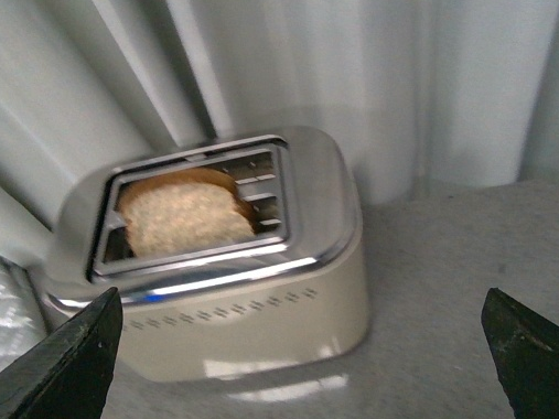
Seen from the camera, point <15, 81> lies at a depth of 0.371 meters.
The distance between the camera and point <142, 298> comes out to 0.305 meters.
The distance from the camera to point <272, 324> is 0.345 meters.
The nearer to the camera, of point <528, 236> and point <290, 246>, is point <290, 246>.
The distance between the camera and point <363, 32> comes out to 0.385 meters.
The distance separating point <142, 298> and point <214, 317> is roughly 0.055 meters.
Point <214, 317> lies at roughly 0.326 meters from the camera.
